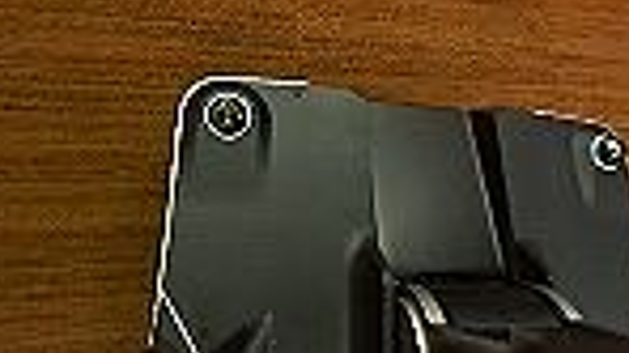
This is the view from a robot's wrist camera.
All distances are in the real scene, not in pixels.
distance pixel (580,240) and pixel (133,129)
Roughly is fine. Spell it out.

seventy-one centimetres

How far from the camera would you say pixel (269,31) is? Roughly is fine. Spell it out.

seventy-five centimetres

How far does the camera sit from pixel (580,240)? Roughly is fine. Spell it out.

fifty-one centimetres

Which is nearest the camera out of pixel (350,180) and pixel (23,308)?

pixel (350,180)

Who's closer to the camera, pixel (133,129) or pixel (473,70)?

pixel (133,129)

